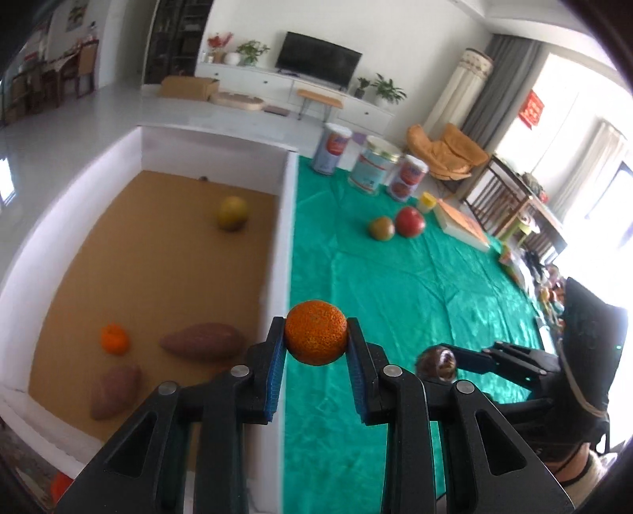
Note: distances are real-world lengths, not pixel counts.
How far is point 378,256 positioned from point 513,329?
1.432ft

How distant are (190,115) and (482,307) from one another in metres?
2.447

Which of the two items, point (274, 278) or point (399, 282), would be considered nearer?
point (274, 278)

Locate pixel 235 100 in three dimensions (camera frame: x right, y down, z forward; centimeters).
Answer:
(-80.4, -166.9, 203.5)

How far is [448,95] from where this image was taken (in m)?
2.003

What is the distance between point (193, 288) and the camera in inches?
10.79

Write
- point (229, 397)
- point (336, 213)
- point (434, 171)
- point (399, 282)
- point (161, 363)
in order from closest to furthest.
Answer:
point (229, 397), point (161, 363), point (399, 282), point (336, 213), point (434, 171)

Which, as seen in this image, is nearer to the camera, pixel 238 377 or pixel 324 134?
pixel 238 377

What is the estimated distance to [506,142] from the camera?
176.3 centimetres

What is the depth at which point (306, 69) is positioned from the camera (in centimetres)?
212.0

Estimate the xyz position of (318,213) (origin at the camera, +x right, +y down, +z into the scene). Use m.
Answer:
(0.010, -0.091, 0.457)

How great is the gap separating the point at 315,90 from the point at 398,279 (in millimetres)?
2632

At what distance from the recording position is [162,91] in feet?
5.993

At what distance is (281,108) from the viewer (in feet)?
7.712

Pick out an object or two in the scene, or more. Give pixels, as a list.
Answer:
- box [291, 190]

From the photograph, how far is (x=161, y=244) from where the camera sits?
0.293m

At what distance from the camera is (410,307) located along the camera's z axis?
384mm

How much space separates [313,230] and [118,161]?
14.16 inches
